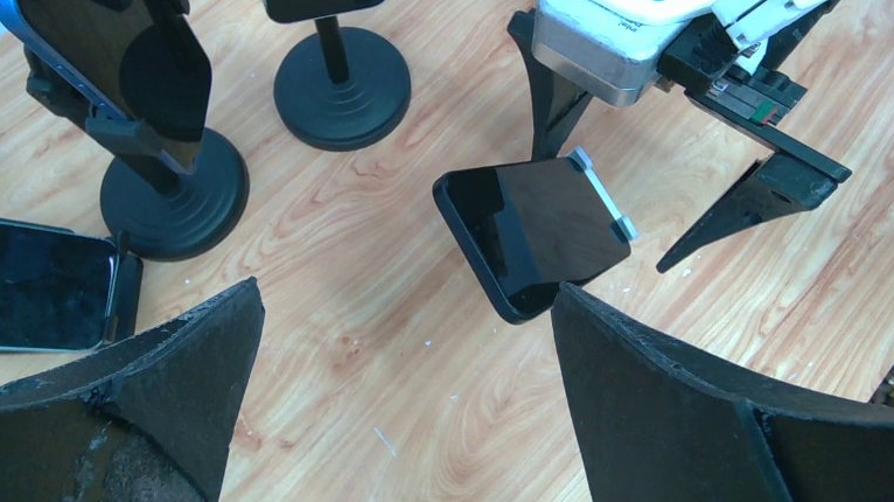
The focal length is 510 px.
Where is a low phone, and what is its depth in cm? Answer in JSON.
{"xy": [15, 288], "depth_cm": 28.3}
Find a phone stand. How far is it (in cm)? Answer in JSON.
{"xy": [342, 90], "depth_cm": 39.9}
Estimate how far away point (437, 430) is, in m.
0.337
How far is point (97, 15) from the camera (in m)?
0.181
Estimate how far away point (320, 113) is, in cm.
39.5
